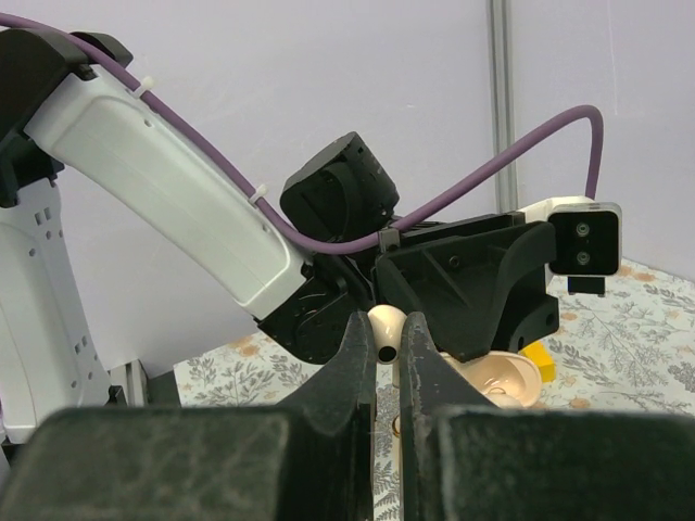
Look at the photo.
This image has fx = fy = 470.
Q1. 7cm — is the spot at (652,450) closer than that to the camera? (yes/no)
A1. yes

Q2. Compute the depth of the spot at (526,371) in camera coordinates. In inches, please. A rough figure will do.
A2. about 7in

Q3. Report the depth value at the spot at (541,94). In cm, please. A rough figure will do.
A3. about 78cm

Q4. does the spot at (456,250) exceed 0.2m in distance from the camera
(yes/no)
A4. yes

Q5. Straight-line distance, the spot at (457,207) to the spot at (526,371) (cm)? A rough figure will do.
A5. about 76cm

